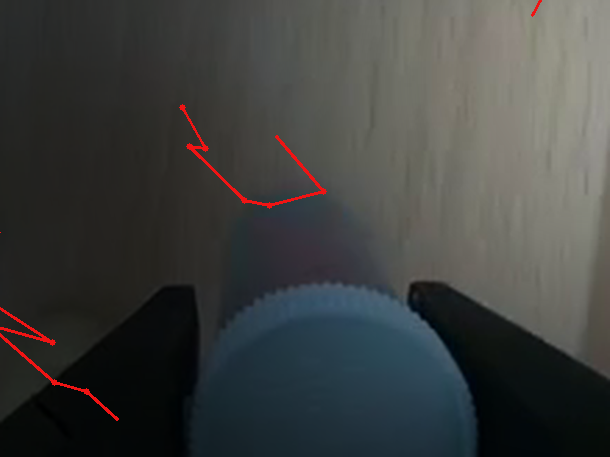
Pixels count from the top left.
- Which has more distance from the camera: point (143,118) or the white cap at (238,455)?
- point (143,118)
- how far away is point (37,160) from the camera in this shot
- ~0.141m
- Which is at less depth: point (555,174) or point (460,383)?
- point (460,383)
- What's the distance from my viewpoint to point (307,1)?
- ~0.134m
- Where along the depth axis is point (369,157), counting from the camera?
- ~0.141m
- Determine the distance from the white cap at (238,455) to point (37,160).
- ~0.079m
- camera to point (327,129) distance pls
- ~0.139m
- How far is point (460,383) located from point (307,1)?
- ~0.072m
